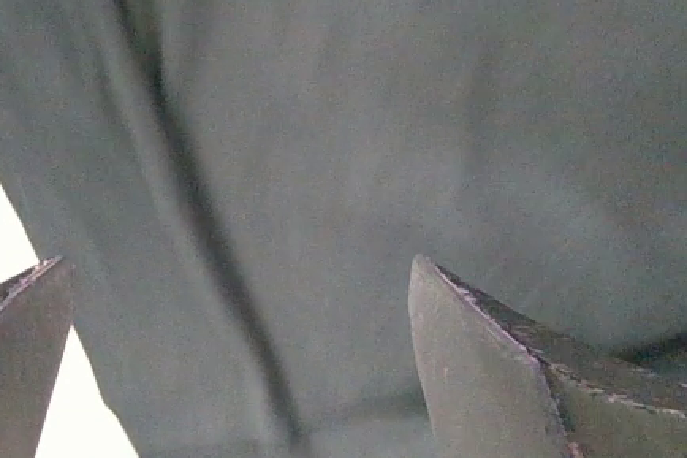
**How far forward must the end effector still travel before its fingertips draw level with the black cloth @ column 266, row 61? Answer in a sentence.**
The forward distance from the fingertips along the gripper's axis to the black cloth is 5.2 inches.

